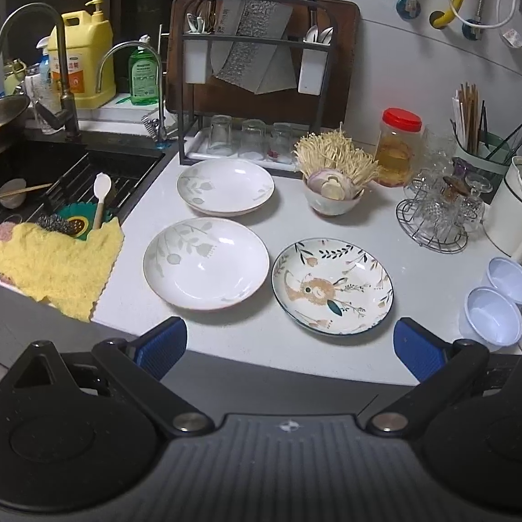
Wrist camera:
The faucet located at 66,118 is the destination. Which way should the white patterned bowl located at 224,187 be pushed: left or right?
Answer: left
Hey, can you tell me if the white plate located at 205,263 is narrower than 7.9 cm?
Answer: No
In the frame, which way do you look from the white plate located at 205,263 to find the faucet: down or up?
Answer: up
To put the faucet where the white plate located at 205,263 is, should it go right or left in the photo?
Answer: right
